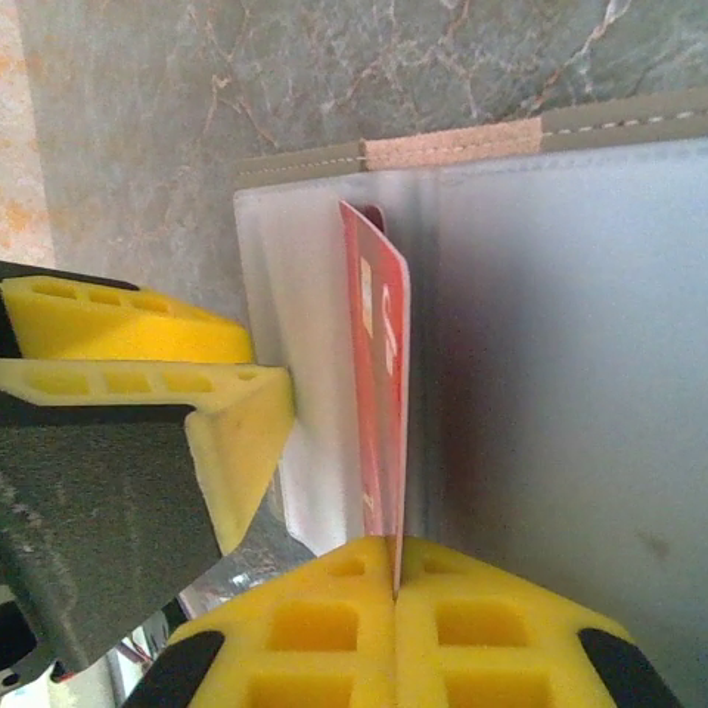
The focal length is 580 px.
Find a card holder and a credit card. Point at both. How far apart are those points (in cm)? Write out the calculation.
Card holder: at (688, 111), depth: about 6.6 cm
Credit card: at (384, 369), depth: about 8.5 cm
Difference in the image plane: about 4.7 cm
Depth difference = 8.5 - 6.6 = 1.9 cm
Distance = sqrt(difference in the image plane^2 + depth difference^2) = sqrt(4.7^2 + 1.9^2) = 5.1 cm
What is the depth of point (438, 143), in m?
0.100
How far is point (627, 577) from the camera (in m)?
0.080
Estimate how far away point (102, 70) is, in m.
0.281
